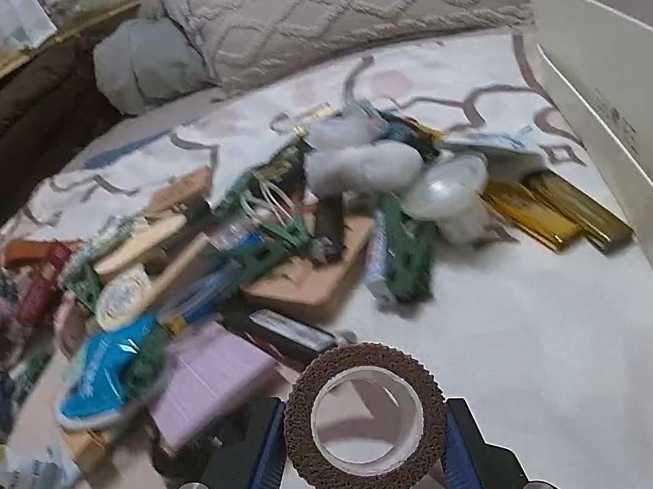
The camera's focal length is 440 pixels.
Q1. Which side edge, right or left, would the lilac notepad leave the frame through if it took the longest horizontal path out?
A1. right

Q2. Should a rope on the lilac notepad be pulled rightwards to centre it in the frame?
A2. yes

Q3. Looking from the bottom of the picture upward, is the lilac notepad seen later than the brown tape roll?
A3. yes

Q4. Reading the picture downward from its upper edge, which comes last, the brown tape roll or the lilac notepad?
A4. the brown tape roll

